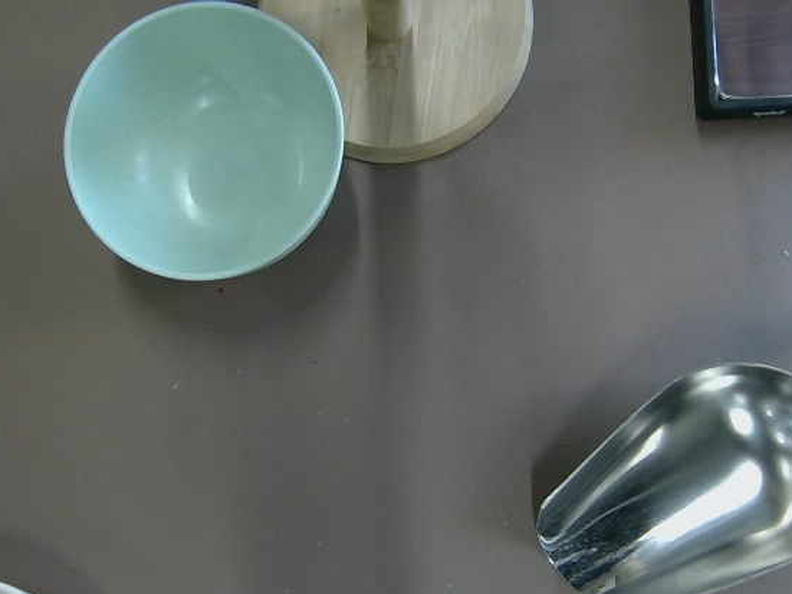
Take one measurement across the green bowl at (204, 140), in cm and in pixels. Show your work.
Real size: about 13.3 cm
Opposite edges: (63, 140), (342, 140)
Size in pixels = 342 - 63 = 279 px
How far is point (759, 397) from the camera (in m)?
0.312
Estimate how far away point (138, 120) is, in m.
0.341
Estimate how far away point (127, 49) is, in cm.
32.0
